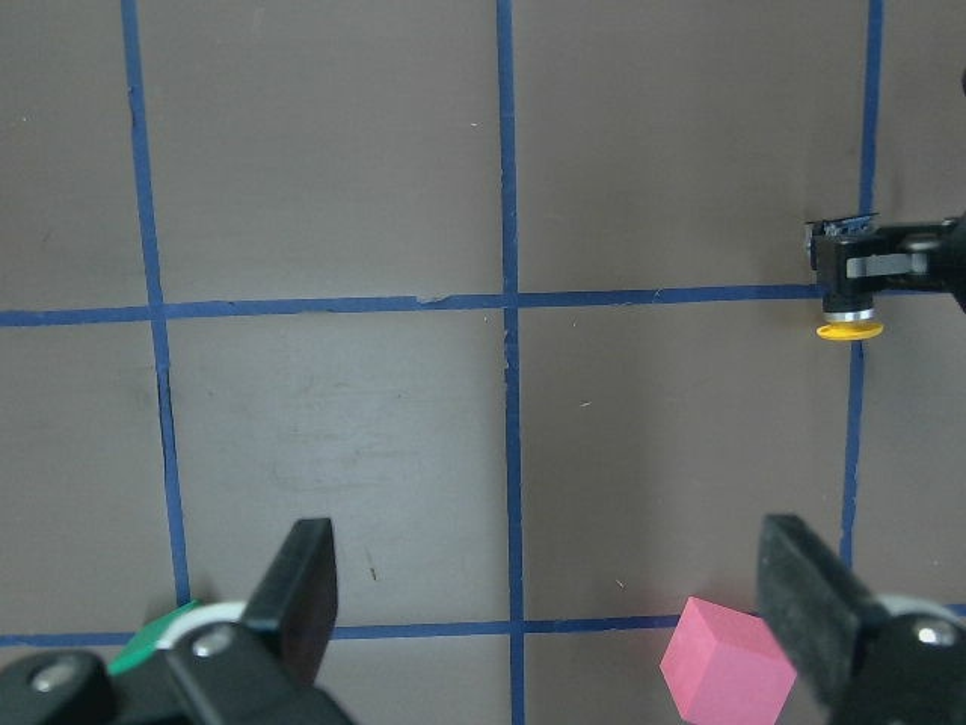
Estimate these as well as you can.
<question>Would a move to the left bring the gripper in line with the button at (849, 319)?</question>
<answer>No.</answer>
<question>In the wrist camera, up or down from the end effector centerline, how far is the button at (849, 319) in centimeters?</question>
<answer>Up by 0.5 cm.</answer>
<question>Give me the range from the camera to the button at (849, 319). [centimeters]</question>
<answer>Approximately 44.3 cm.</answer>
